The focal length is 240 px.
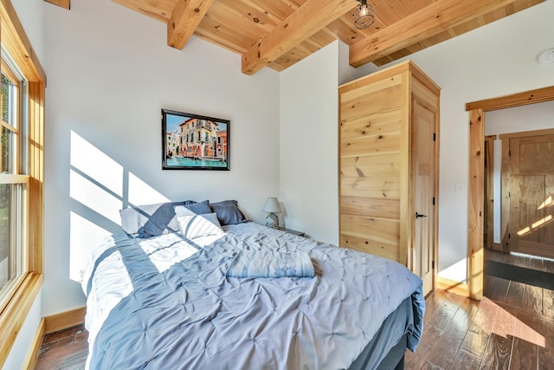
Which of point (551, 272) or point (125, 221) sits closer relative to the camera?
point (125, 221)

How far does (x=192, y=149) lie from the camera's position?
2.69 m

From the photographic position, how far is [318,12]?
204 centimetres

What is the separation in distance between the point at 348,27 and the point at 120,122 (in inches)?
97.5

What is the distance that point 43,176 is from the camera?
186 centimetres

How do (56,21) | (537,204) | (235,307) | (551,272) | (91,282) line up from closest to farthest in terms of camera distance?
(235,307)
(91,282)
(56,21)
(551,272)
(537,204)

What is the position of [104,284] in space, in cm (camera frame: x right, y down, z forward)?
(-87, 50, 121)

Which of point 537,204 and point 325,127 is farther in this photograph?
point 537,204

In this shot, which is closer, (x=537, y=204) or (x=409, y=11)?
(x=409, y=11)

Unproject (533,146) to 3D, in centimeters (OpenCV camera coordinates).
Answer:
(394, -60, 369)

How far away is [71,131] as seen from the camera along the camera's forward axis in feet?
6.69

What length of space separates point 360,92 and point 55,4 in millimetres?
2787

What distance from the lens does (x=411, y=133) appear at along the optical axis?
2.22 metres

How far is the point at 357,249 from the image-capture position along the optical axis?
258 centimetres

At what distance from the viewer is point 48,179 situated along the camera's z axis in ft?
6.42

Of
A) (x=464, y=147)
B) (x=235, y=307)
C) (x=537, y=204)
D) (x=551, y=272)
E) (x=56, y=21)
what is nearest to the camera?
(x=235, y=307)

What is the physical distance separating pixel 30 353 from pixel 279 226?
2.43m

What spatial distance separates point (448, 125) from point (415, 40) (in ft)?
3.32

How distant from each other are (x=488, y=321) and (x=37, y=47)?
4248mm

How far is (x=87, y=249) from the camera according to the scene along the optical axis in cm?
210

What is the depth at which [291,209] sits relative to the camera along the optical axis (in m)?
3.36

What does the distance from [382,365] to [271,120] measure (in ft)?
9.70

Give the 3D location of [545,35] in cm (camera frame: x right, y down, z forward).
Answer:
(241, -133, 215)
